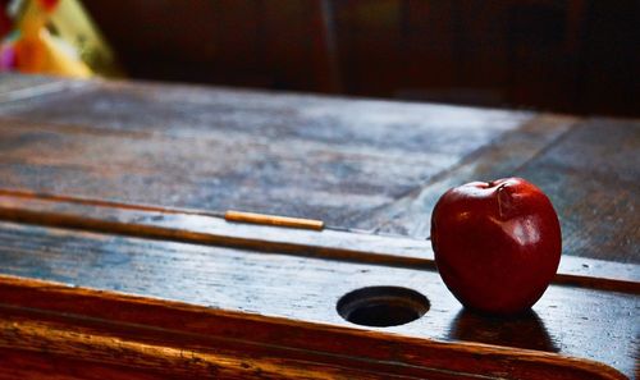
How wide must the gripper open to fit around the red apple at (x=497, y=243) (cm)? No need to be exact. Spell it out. seven centimetres
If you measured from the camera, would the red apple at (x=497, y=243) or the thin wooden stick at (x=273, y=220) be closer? the red apple
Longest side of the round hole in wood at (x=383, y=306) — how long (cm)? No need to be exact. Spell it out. five centimetres
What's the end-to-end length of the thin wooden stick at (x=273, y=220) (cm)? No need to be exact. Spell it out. seven centimetres
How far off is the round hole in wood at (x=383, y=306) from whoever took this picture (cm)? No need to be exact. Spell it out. seventy-seven centimetres
